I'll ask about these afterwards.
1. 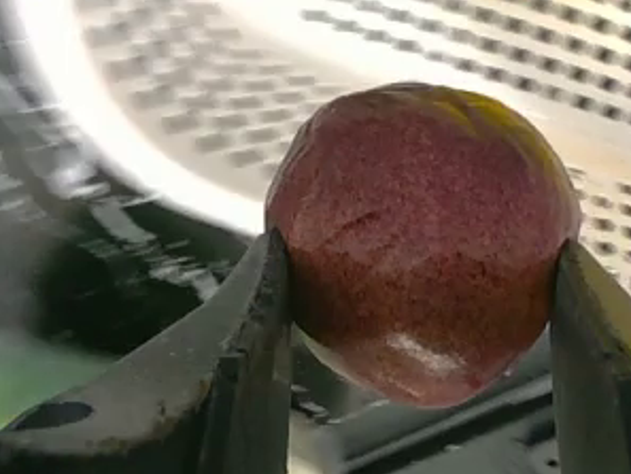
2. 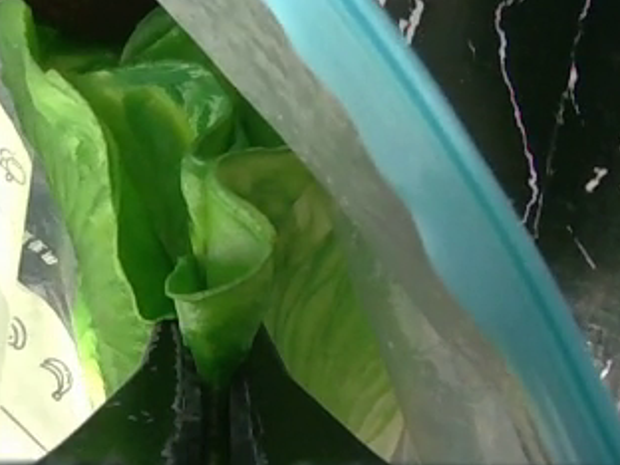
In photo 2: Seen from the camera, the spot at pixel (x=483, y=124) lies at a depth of 24.6 centimetres.
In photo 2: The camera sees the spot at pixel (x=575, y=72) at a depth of 21.9 centimetres.
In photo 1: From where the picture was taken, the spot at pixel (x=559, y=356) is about 13.3 centimetres away.
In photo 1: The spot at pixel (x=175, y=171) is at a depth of 26.5 centimetres.
